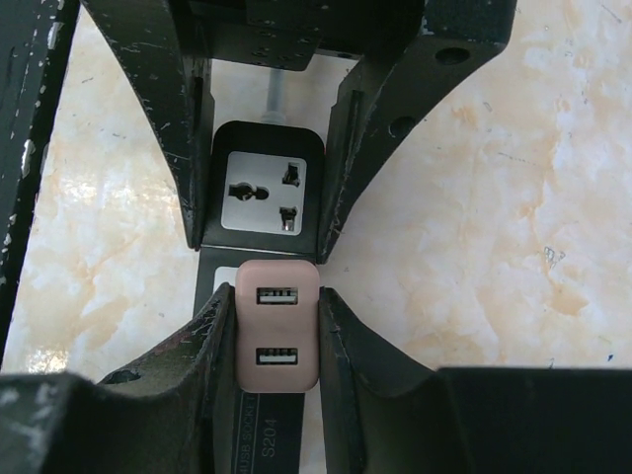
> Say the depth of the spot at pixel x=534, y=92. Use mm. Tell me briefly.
The spot at pixel x=534, y=92 sits 241 mm from the camera.
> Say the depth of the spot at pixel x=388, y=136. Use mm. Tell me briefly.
The spot at pixel x=388, y=136 sits 135 mm from the camera.
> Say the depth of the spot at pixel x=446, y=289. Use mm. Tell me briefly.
The spot at pixel x=446, y=289 sits 224 mm from the camera.
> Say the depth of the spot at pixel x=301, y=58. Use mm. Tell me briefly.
The spot at pixel x=301, y=58 sits 160 mm from the camera.
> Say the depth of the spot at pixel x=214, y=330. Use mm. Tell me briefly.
The spot at pixel x=214, y=330 sits 104 mm from the camera.
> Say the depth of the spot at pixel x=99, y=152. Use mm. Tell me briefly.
The spot at pixel x=99, y=152 sits 207 mm from the camera.
